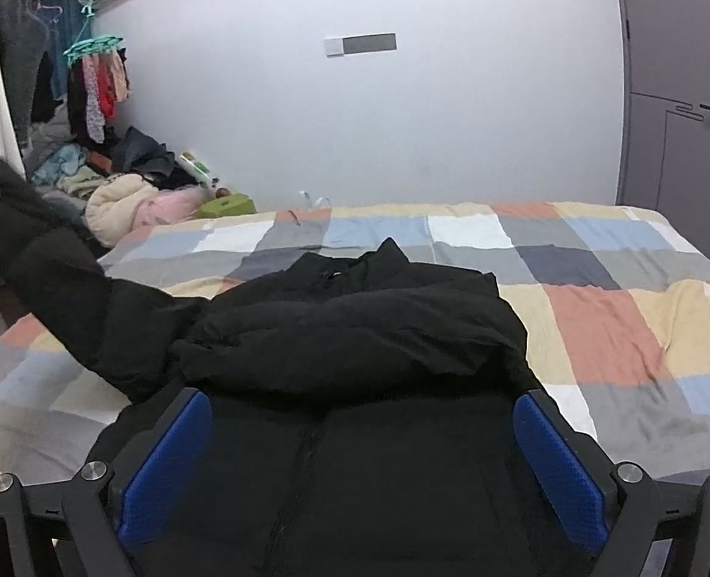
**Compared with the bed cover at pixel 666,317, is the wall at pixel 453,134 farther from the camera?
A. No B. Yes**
B.

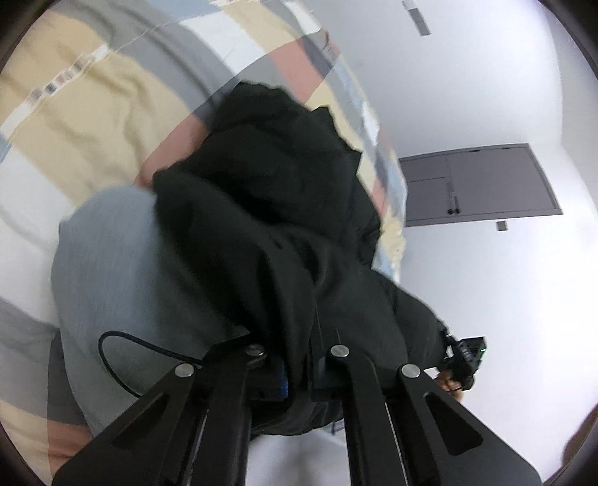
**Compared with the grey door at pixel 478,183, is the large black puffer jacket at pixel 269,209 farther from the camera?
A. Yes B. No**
B.

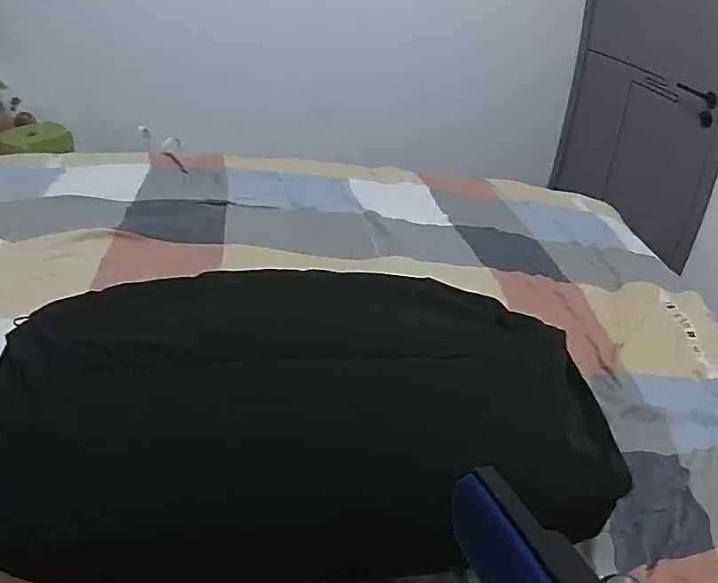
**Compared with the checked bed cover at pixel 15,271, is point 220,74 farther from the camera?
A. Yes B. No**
A.

